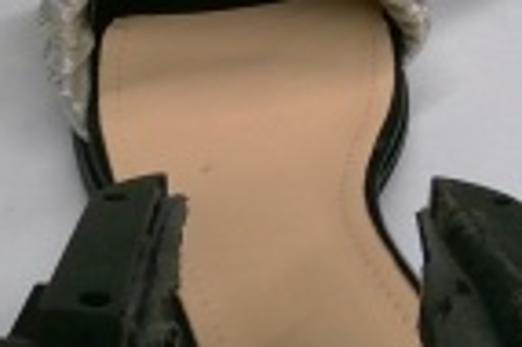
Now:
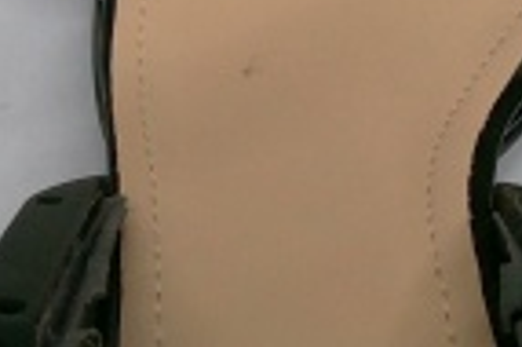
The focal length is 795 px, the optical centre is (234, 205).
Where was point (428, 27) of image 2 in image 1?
[307, 137]
